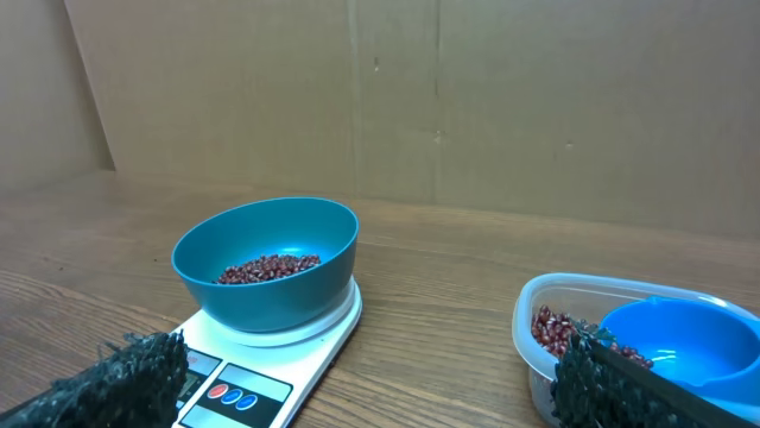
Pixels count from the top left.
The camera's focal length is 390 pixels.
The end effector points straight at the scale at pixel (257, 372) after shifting 9.8 cm to the left and 17.6 cm down.
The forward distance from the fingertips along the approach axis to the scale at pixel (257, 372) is 15.7 cm.
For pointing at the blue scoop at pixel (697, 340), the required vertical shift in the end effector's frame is down.
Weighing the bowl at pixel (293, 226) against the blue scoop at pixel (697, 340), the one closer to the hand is the blue scoop.
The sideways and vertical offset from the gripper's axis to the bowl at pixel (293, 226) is 9.6 cm to the left and 12.4 cm down.
